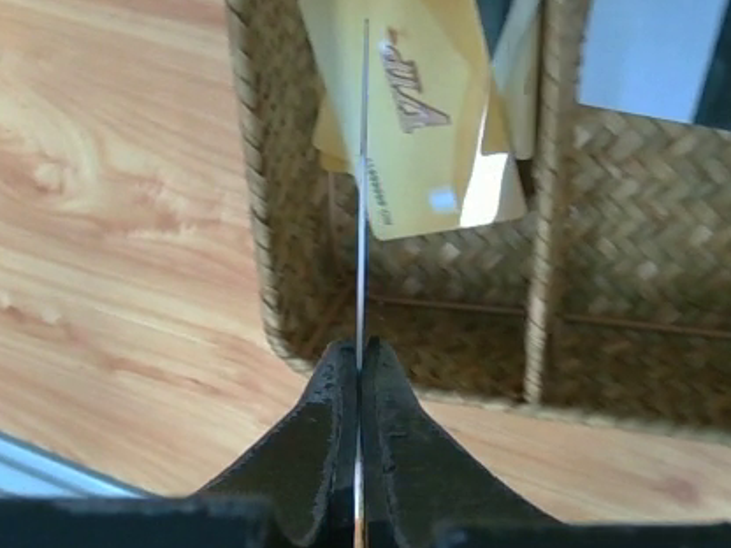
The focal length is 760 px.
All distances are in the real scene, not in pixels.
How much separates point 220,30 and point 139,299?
12.8cm

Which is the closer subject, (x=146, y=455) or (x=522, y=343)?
(x=522, y=343)

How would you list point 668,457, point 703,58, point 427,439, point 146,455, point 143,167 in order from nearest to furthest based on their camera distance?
point 427,439 < point 703,58 < point 668,457 < point 143,167 < point 146,455

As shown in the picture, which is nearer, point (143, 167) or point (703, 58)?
point (703, 58)

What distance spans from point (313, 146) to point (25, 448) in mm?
270

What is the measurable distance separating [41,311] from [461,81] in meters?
0.235

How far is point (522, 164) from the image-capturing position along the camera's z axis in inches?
9.55

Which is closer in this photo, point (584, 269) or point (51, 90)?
point (584, 269)

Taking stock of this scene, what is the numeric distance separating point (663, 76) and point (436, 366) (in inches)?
4.33

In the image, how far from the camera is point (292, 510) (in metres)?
0.073

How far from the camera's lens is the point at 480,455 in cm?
30.8

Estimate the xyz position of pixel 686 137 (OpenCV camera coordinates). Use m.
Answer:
(0.096, -0.041, 0.225)

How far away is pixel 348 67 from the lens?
0.785ft

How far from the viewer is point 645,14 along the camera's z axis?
0.212 m

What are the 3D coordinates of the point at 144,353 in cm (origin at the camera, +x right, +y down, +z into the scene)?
(-10.1, 3.6, 34.7)

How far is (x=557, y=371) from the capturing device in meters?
0.235

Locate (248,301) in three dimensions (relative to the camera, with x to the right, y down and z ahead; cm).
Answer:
(-4.8, 1.1, 31.2)

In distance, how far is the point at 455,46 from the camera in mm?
226

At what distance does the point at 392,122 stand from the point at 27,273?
0.202 metres

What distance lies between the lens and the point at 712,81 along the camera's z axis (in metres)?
0.214

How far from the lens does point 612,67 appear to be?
0.726 feet

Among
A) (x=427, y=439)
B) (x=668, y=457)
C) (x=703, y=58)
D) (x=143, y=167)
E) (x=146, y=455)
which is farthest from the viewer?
(x=146, y=455)

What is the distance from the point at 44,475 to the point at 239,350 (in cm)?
17.1
